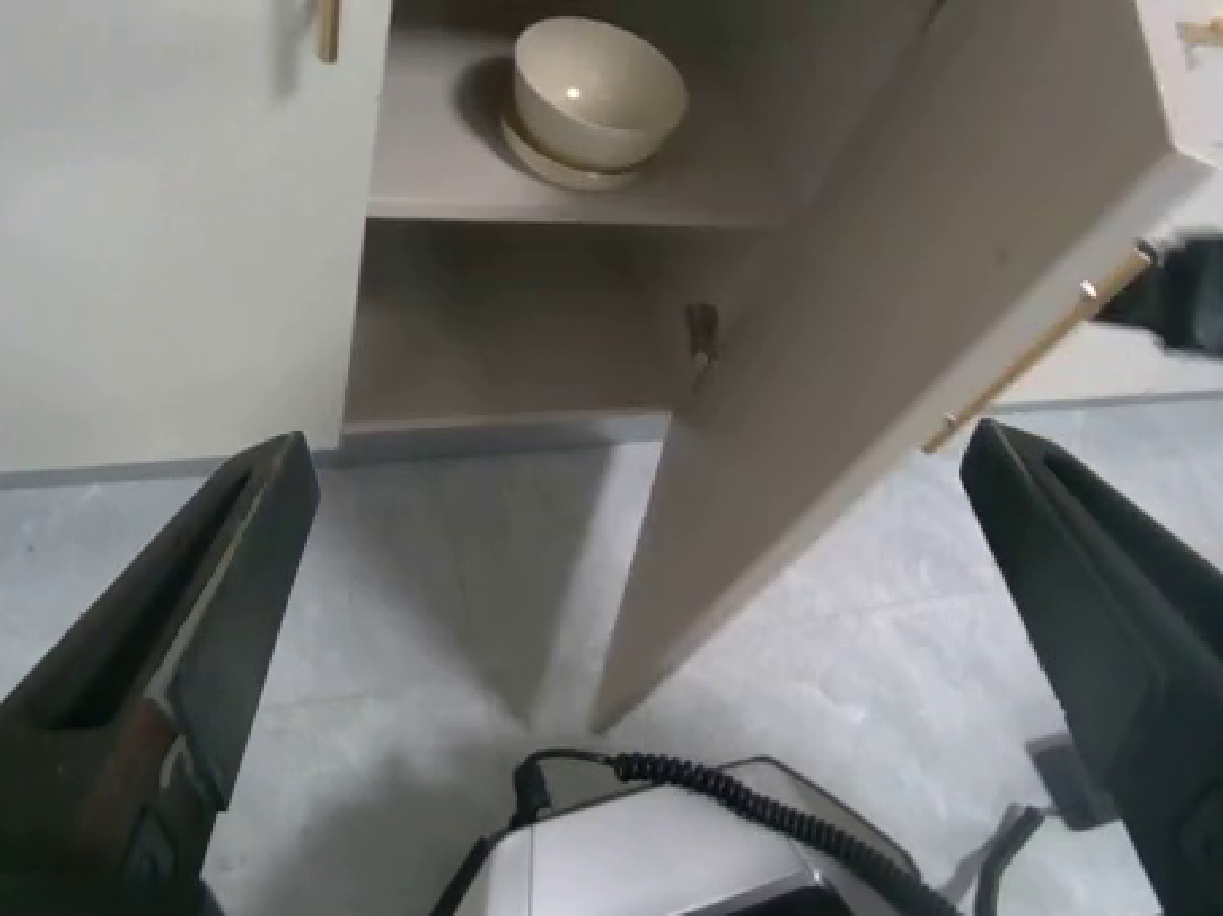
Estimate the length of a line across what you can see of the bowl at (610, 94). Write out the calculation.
True size ≈ 14.4 cm
Endpoints: (515, 94), (685, 94)
Size in the image = 685 − 515 = 170 px
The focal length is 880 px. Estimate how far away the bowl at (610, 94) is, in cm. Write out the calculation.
Depth = focal length × true size ÷ size in the image = 880 × 14.4 ÷ 170 = 74.5 cm
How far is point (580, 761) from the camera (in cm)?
92.5
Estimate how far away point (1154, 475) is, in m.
1.42
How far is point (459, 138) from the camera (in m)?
0.72
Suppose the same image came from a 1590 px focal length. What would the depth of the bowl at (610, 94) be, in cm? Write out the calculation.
Depth = focal length × true size ÷ size in the image = 1590 × 14.4 ÷ 170 = 134.7 cm
